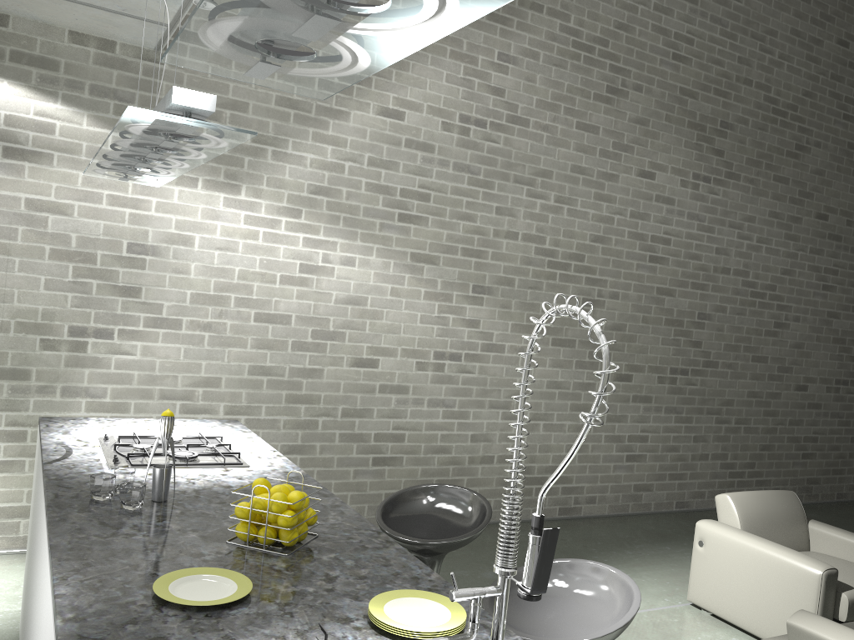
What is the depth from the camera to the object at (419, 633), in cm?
163.0
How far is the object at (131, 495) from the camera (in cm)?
220.9
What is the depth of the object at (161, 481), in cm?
231.1
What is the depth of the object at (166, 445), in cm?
230.9
